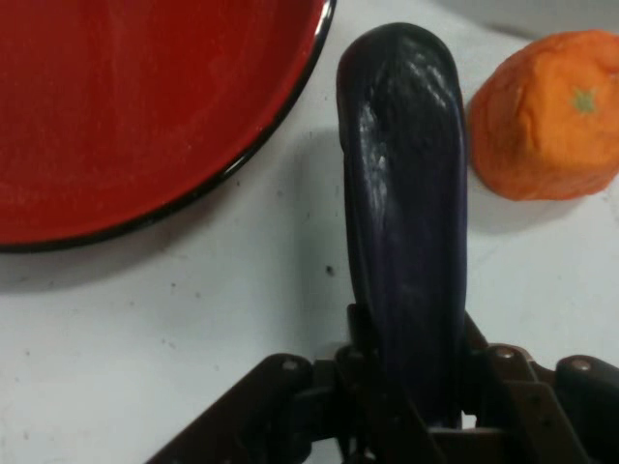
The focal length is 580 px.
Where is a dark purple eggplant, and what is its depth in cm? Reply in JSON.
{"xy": [405, 222], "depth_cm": 15.0}
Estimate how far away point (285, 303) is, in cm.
24.6
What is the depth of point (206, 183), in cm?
21.2
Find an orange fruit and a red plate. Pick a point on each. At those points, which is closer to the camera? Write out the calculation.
Orange fruit: pixel (550, 113), depth ≈ 19.8 cm
Red plate: pixel (126, 116), depth ≈ 24.6 cm
Comparison: 19.8 < 24.6
Closer to the camera: orange fruit
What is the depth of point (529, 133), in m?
0.20
